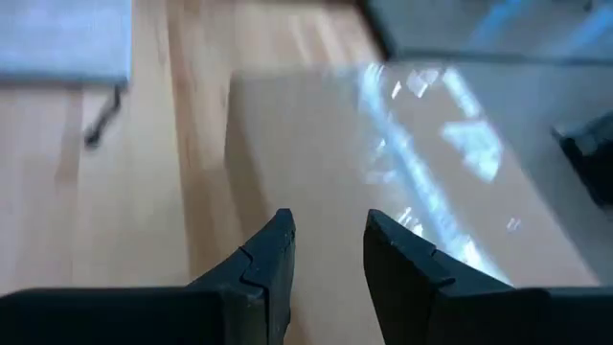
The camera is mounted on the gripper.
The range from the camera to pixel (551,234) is 9.9 in.
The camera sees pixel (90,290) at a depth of 1.4 in.
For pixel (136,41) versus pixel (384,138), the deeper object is pixel (136,41).
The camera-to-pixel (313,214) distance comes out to 8.2 in.
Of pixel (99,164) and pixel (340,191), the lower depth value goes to pixel (340,191).
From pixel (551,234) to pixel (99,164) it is 16.5 in.
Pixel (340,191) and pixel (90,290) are 7.6 in apart.
